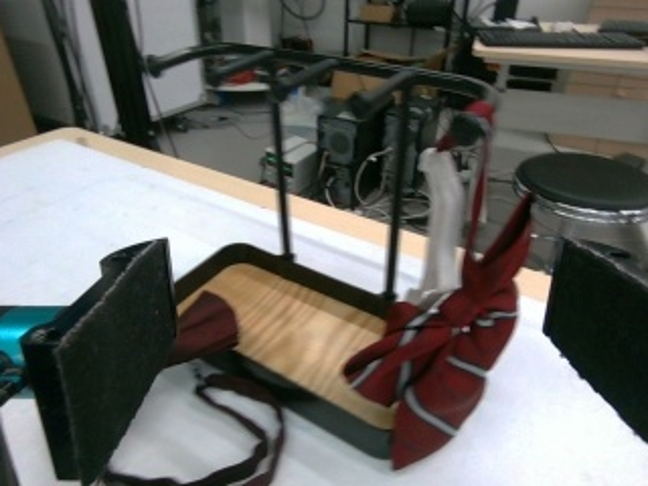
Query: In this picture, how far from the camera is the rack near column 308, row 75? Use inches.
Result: 8.7in from the camera.
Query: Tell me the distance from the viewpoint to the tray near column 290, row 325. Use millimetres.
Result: The camera is 323mm from the tray near column 290, row 325.
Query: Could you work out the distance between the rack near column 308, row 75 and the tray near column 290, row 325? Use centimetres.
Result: They're about 17.7cm apart.
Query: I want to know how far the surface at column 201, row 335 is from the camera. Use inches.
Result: It's 10.4in away.
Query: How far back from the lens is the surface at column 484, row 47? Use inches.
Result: About 48.9in.
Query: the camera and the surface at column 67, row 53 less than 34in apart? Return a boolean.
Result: false
